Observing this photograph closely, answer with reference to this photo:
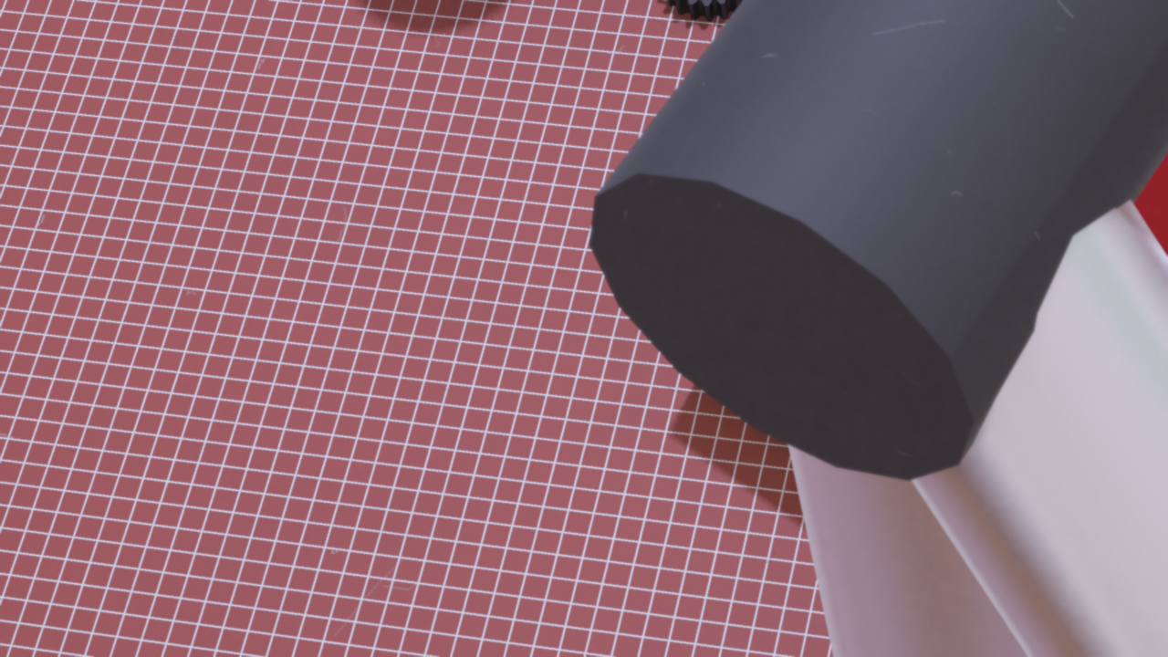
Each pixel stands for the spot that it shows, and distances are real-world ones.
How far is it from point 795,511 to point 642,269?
1.645 ft

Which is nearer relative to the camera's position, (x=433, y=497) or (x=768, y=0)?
(x=768, y=0)

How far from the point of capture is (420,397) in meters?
1.264

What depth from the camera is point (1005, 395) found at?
709mm

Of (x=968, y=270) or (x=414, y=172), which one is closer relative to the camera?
(x=968, y=270)

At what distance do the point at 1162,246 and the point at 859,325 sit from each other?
16.02 inches

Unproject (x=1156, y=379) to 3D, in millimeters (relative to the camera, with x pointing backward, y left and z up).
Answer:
(-713, -113, -10)

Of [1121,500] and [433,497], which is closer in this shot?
[1121,500]

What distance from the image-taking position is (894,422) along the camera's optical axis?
2.347 ft

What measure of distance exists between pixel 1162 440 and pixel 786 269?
0.085 meters

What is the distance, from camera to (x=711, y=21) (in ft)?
4.400

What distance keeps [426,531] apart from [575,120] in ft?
0.586

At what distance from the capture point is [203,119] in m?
1.345

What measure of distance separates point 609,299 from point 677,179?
58.8cm

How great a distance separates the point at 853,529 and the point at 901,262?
0.443ft

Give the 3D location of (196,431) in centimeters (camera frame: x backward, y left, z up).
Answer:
(-126.8, 13.6, -3.6)

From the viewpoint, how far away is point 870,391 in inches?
27.98

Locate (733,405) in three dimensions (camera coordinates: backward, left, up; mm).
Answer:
(-751, -31, -16)

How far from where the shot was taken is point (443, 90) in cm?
133.9

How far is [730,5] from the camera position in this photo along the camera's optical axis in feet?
4.396

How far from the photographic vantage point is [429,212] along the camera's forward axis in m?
1.308
